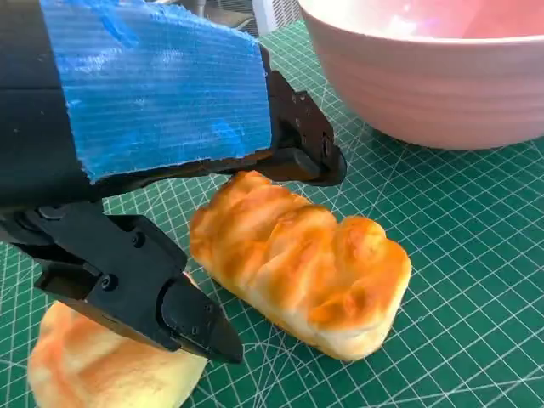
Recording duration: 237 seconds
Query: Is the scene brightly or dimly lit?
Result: Brightly lit
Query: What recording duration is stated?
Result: 237 seconds
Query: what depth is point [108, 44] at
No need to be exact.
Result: about 5 cm
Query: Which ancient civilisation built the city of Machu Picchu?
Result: The Inca civilisation
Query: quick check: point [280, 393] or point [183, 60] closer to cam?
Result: point [183, 60]
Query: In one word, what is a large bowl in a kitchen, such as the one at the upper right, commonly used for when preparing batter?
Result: Mixing
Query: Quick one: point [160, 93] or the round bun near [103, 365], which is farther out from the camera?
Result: the round bun near [103, 365]
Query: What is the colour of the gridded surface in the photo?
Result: Green
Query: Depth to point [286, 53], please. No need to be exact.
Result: about 35 cm
